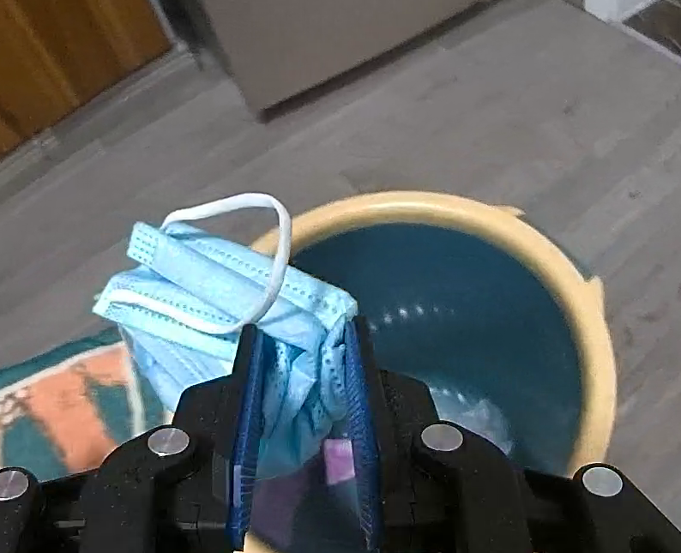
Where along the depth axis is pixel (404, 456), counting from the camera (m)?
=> 0.082 m
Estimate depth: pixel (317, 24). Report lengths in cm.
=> 74.3 cm
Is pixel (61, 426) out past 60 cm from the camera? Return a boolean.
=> False
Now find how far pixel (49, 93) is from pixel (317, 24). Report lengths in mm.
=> 514 mm
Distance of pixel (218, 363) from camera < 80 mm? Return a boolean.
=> False
